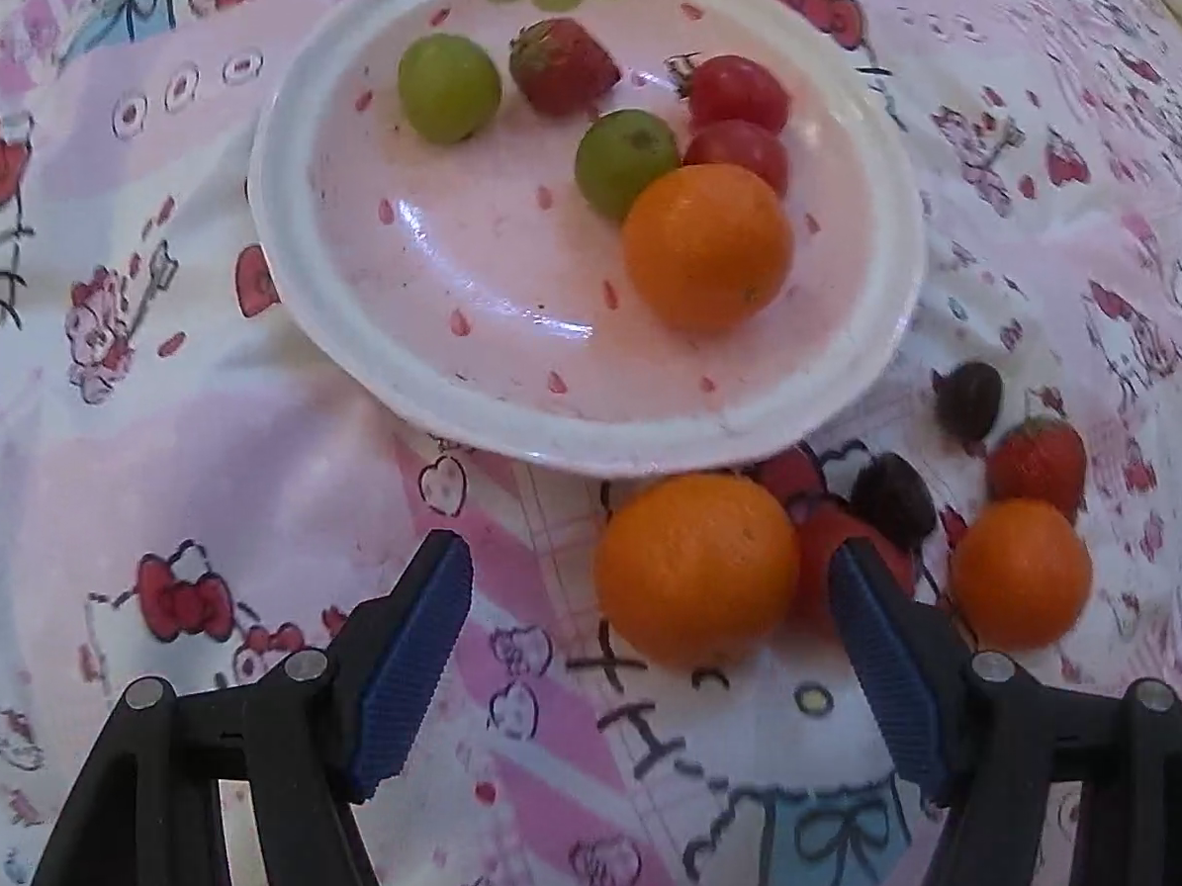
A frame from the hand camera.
[request] For a 85 millimetres opening, is the small orange at (706,239) narrow enough? (Y/N)
[reply] Y.
[request] what is distance between the small orange at (706,239) and the plate at (459,279)
[reply] Approximately 66 millimetres.
[request] Tell me the distance from the camera to the plate.
[reply] Approximately 154 millimetres.
